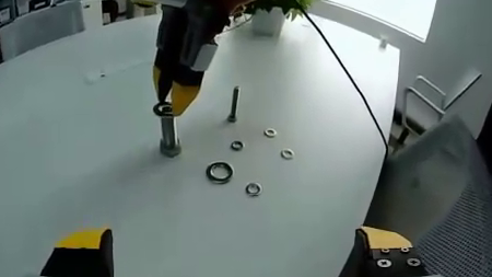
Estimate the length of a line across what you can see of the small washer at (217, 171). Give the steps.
Actual size ~ 3.4 cm
Edges: (207, 166), (231, 178)
Size in the image = sqrt((231 - 207)**2 + (178 - 166)**2) = 27 px
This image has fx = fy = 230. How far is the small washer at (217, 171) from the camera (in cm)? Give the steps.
Distance = focal length * actual size / size in the image = 230 * 3.4 / 27 = 29.0 cm
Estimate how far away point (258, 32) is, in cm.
86.5
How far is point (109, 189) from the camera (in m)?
0.248
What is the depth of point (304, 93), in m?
0.488
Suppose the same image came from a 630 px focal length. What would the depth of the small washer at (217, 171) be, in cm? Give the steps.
Distance = focal length * actual size / size in the image = 630 * 3.4 / 27 = 79.3 cm
